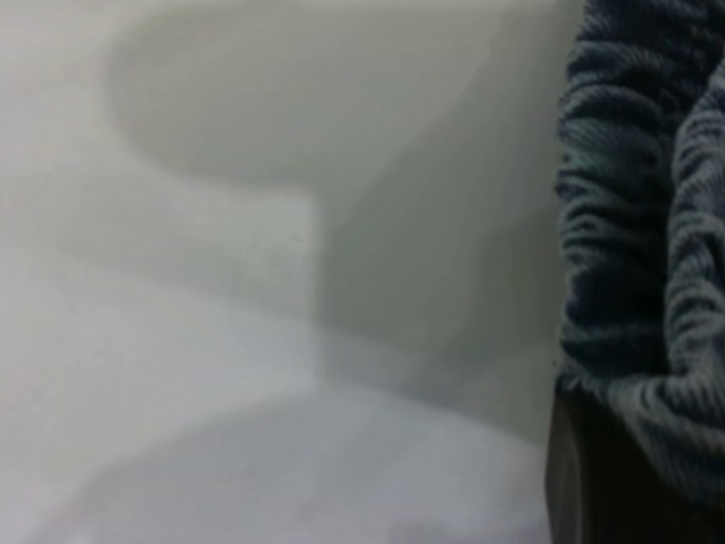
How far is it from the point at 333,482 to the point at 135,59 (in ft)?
0.270

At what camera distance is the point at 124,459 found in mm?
131

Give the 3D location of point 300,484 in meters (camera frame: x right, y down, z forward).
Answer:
(-0.012, 0.040, 0.135)

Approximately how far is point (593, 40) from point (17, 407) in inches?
4.47

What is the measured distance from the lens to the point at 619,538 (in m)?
0.077

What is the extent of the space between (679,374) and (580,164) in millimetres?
35

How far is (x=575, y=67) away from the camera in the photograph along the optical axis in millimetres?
113

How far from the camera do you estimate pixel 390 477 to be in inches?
5.37

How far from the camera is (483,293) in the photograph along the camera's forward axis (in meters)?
0.132

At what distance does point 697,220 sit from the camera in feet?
0.331

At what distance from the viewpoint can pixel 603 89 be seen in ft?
0.364

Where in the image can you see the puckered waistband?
(647, 229)

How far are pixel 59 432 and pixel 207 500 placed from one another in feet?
0.095

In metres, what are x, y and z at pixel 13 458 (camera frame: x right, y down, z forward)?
(-0.062, 0.033, 0.129)

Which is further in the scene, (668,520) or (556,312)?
(556,312)

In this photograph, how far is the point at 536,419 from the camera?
0.136 meters

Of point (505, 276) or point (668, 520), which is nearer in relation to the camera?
point (668, 520)
